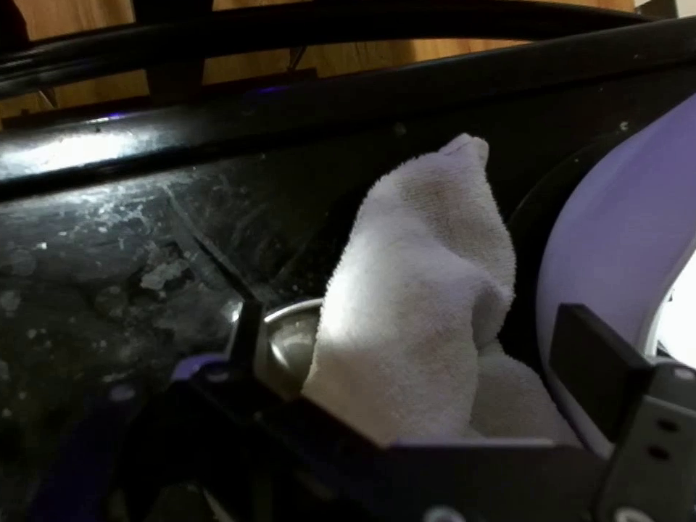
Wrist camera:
**Work out how far the white towel at (420, 290) is from the camera's viewpoint.**
20.8cm from the camera.

**Which one is farther, camera-wise: the point at (275, 164) or the point at (607, 409)?**
I think the point at (275, 164).

**Give me the depth of the point at (275, 160).**
Depth: 24.6cm.

**Between the white towel at (420, 290) and the point at (419, 215), how far is it?**
Close to 3.9cm.

**How far is the point at (249, 164) located from the point at (549, 201)?**
My estimate is 16.0cm.

**Pick the farther one: the point at (153, 236) or the point at (549, 201).**
The point at (549, 201), I'd say.

**Along the viewing direction, how far away is the point at (419, 215)?**
23.2cm or so.

